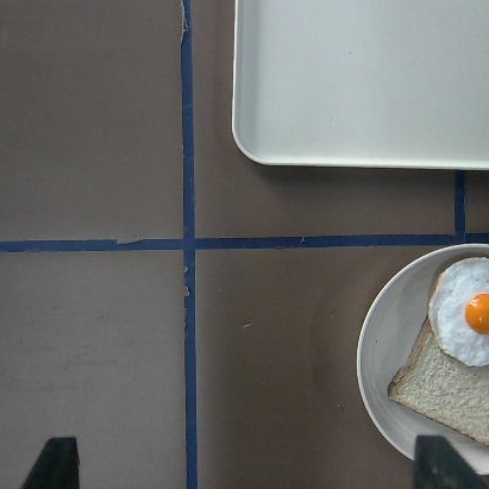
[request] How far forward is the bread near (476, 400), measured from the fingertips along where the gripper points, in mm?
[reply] Still 307 millimetres.
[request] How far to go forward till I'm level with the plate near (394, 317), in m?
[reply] Estimated 0.325 metres.
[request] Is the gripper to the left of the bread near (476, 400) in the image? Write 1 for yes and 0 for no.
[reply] 1
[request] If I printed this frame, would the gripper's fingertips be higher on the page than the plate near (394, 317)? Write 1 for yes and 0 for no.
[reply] 0.
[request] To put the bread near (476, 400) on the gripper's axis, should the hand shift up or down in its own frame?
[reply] Move the gripper down.
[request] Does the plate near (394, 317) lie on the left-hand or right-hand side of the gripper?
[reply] Hmm, right.
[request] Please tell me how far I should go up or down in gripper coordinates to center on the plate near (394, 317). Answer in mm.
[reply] The gripper should go 34 millimetres down.
